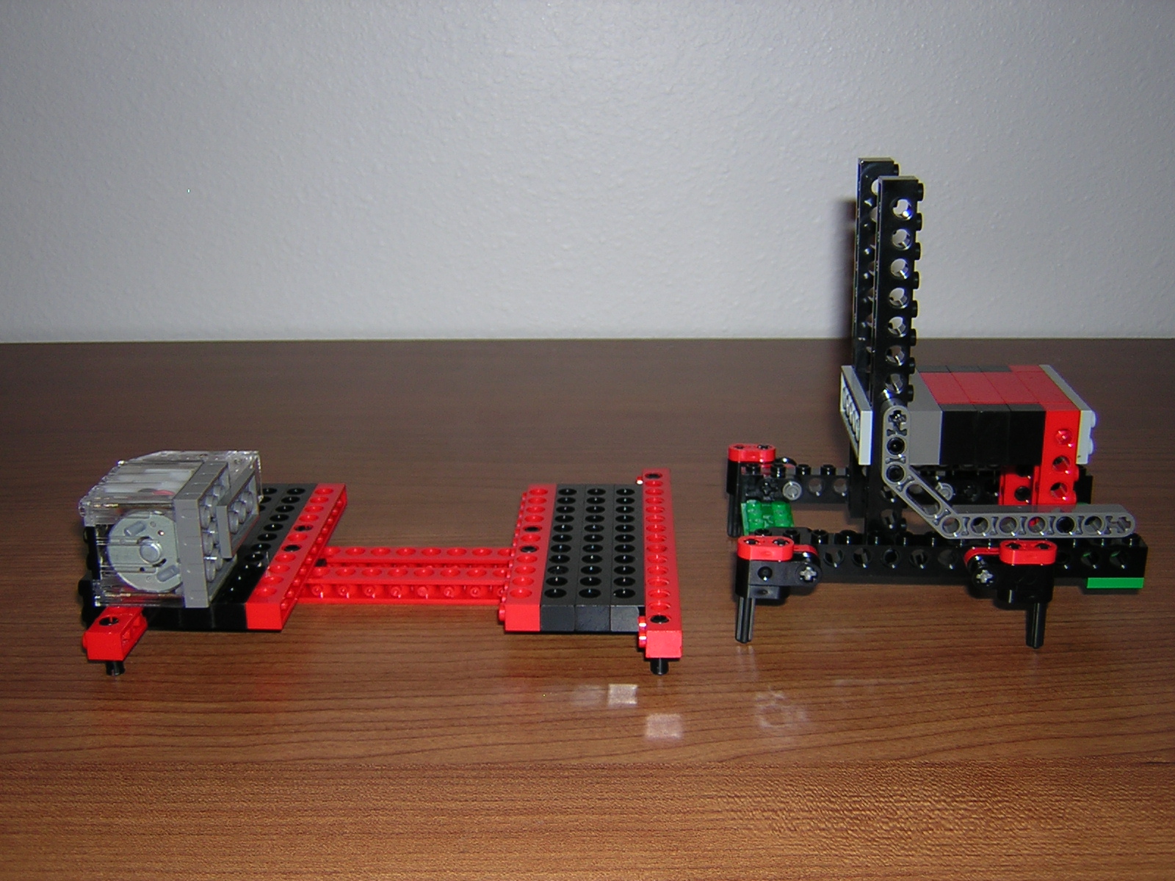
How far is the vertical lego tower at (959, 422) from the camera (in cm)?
40.3
